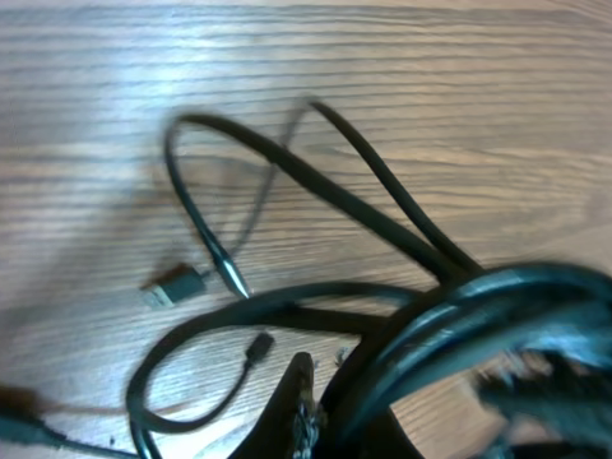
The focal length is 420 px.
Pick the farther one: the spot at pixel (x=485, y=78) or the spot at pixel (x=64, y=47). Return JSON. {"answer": "spot at pixel (x=485, y=78)"}
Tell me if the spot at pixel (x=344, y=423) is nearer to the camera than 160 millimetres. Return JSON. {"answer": true}
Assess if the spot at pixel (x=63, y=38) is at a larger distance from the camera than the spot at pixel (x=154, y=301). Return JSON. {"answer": false}
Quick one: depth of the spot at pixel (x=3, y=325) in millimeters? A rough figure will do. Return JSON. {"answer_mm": 197}
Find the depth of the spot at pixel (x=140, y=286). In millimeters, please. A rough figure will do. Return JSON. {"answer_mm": 221}
